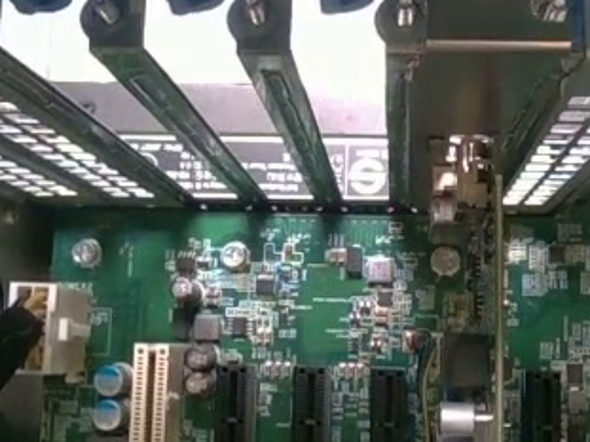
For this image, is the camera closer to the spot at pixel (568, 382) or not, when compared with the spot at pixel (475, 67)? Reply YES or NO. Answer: NO
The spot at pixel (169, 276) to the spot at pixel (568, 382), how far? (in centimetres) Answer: The distance is about 11.4 cm.
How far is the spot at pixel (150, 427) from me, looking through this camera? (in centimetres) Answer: Depth: 19.6 cm.
